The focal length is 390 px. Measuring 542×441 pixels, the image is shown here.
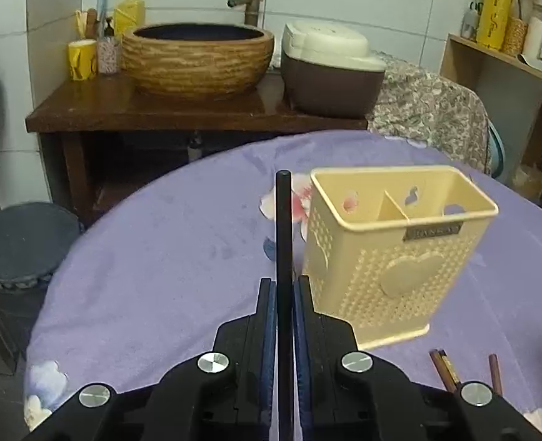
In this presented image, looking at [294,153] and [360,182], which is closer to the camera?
[360,182]

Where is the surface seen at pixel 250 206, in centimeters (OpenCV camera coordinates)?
(-2.7, -1.9, 50.6)

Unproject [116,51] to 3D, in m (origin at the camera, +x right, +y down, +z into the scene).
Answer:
(-0.443, -0.469, 0.950)

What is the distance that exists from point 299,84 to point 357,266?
0.63 meters

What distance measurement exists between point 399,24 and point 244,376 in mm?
1380

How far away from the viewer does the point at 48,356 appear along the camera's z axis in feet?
0.94

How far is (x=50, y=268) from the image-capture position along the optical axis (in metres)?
0.71

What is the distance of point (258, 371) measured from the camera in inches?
3.06

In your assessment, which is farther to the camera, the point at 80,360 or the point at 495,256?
the point at 495,256

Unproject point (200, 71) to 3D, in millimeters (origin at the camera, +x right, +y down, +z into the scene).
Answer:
(-153, -314, 765)

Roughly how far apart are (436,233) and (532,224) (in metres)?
0.41

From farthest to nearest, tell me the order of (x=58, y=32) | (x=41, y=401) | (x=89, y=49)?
(x=89, y=49), (x=58, y=32), (x=41, y=401)

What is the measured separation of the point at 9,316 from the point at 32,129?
0.43m

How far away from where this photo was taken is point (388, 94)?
3.001ft

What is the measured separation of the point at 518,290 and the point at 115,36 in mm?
1096

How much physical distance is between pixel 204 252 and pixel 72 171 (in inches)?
23.33

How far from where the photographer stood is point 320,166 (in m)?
0.61

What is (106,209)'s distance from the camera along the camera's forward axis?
0.93 metres

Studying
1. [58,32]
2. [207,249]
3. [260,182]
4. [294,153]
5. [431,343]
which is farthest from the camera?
[58,32]

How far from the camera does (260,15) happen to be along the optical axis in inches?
43.18

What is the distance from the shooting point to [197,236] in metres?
0.45

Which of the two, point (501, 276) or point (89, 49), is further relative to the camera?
point (89, 49)

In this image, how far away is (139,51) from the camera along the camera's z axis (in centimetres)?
75.4
